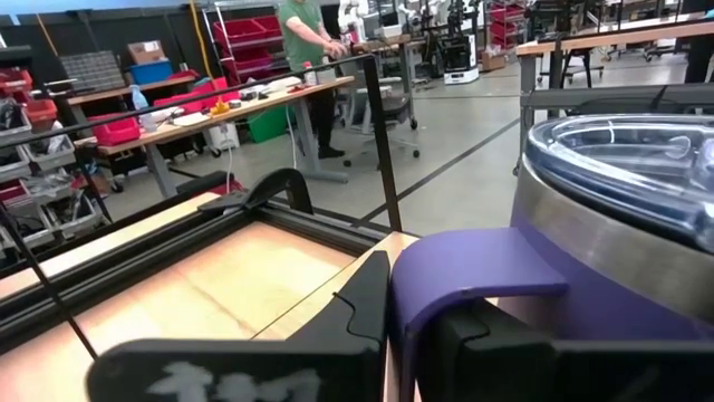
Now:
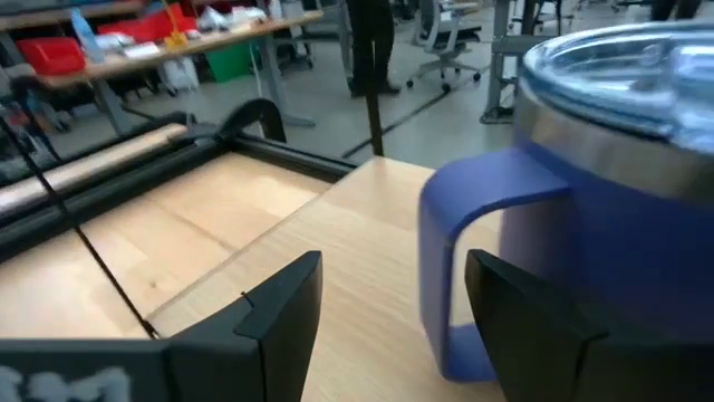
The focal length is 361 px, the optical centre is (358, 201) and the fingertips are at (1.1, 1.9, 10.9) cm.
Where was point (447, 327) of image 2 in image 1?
out of view
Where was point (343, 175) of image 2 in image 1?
[362, 249]
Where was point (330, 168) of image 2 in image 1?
[351, 240]
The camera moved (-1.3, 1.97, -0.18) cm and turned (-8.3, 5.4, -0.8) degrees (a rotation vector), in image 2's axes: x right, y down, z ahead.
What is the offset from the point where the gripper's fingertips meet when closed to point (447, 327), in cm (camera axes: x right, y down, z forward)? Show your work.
Same point in image 1: out of view, so can't triangulate
Estimated depth ≈ 10.2 cm
Right of the camera = (x - centre x) * depth / focal length = (447 - 358) * 10.2 / 361 = 2.5 cm
Down from the camera = (y - centre y) * depth / focal length = (327 - 201) * 10.2 / 361 = 3.6 cm
Offset = (right, down, depth) - fingertips = (2.5, 3.6, 10.2) - (1.1, 1.9, 10.9) = (1.4, 1.7, -0.7) cm
Between the fingers? maybe
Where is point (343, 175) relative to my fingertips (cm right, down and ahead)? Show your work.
Same point in image 1: (362, 249)
Lens distortion: small
Corrected for the turn = (362, 249) rotated by (8.3, -5.4, 0.8) degrees = (328, 196)
Shift in y = 196 - 175 = 21 px
Pixels from centre = 196 - 201 = -5 px
Depth = (focal length * move down - pixels from centre * move ahead) / shift = (361 * 1.97 - (-5) * (-0.18)) / 21 = (711.17 - 0.9) / 21 = 710.27 / 21 = 33.8 cm
Right of the camera = (x - centre x) * depth / focal length = (343 - 358) * 33.8 / 361 = -1.4 cm
Down from the camera = (y - centre y) * depth / focal length = (175 - 201) * 33.8 / 361 = -2.4 cm
Offset = (right, down, depth) - fingertips = (-1.4, -2.4, 33.8) - (1.1, 1.9, 10.9) = (-2.5, -4.3, 22.9) cm
Between the fingers? no
